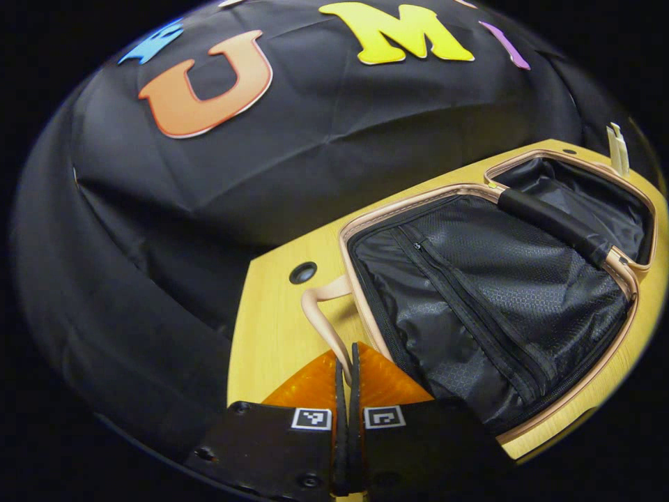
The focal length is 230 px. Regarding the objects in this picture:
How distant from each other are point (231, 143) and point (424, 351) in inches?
17.33

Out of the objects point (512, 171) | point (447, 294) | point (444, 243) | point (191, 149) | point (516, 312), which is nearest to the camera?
point (516, 312)

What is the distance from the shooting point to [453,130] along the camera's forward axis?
1.188ft

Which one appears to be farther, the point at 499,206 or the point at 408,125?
the point at 408,125

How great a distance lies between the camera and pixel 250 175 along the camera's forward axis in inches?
14.34

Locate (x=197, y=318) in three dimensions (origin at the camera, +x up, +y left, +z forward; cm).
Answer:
(-16.4, 30.0, 39.3)

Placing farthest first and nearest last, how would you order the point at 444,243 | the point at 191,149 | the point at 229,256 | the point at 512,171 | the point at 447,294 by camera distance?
1. the point at 229,256
2. the point at 191,149
3. the point at 512,171
4. the point at 444,243
5. the point at 447,294

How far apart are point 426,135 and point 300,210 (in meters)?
0.314

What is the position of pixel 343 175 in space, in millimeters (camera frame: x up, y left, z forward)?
(163, -16, 397)

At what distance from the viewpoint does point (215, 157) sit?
333mm

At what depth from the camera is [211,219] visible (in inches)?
15.52

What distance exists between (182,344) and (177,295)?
13.9 cm

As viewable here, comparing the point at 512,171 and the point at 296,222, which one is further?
the point at 296,222

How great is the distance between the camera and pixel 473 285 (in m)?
0.157

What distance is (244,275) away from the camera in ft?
1.589

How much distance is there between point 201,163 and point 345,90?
30.5 cm

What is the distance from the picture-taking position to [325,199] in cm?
42.1

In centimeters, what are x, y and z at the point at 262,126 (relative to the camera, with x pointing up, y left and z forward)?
(25.1, 13.3, 32.1)

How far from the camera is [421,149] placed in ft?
1.262

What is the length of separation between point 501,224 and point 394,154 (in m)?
0.275

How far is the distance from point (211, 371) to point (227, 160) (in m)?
0.495

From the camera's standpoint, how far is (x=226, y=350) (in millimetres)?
422

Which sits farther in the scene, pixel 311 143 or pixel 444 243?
pixel 311 143
